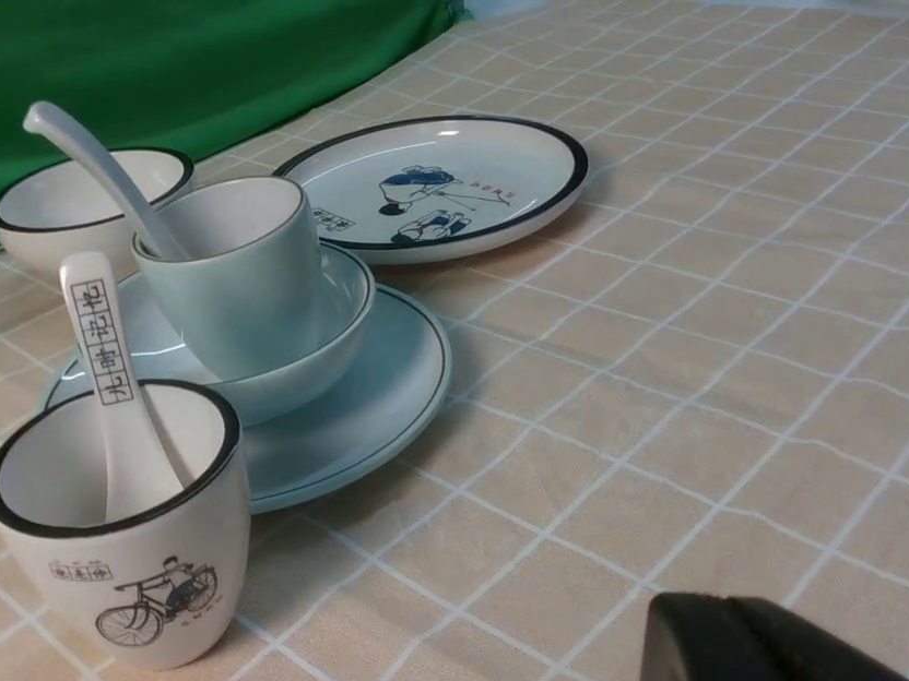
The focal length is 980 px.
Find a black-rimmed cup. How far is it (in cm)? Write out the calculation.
Location: (139, 576)
Edges: (7, 543), (248, 513)
Span in the image = √((248 - 7)² + (543 - 513)²) = 243 px
Physical span ≈ 6.9 cm
Depth = focal length · physical span / span in the image = 980 · 6.9 / 243 = 27.8 cm
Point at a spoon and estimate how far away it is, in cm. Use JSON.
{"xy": [51, 121], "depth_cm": 36.2}
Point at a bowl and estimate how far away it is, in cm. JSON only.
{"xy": [42, 233], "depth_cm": 49.9}
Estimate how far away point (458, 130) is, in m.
0.642
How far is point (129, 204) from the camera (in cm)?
38.6
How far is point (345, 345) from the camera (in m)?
0.386
